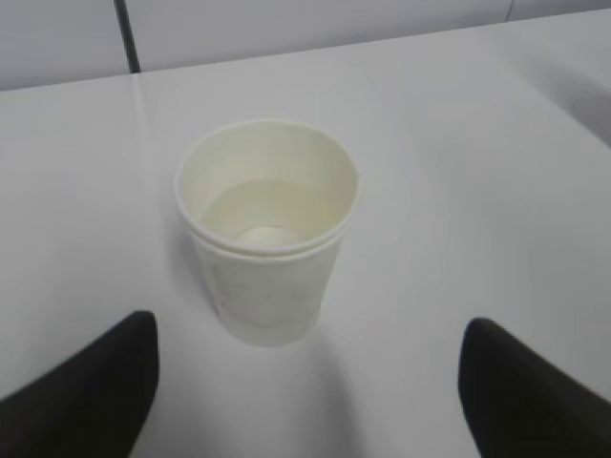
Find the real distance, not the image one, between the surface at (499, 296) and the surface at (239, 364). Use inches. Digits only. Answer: 5
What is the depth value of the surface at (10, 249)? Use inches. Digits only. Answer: 10
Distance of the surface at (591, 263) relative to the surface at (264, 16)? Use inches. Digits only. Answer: 12
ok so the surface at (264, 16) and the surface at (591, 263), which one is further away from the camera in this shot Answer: surface at (264, 16)
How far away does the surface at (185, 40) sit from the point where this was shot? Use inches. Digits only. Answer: 15
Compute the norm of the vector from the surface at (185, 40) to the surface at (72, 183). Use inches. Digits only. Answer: 7
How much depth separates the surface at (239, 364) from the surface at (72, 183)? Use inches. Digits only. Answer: 3
